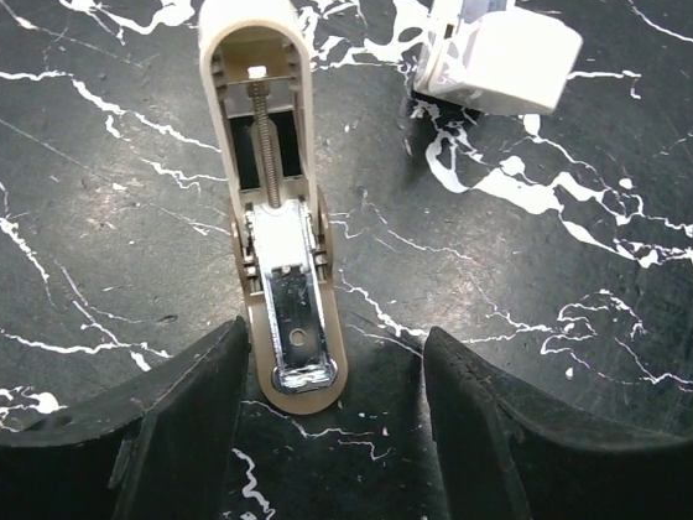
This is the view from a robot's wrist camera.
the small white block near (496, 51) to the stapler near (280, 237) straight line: 70 millimetres
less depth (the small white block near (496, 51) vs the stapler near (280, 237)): the small white block
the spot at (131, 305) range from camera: 148 millimetres
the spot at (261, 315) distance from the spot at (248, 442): 40 millimetres
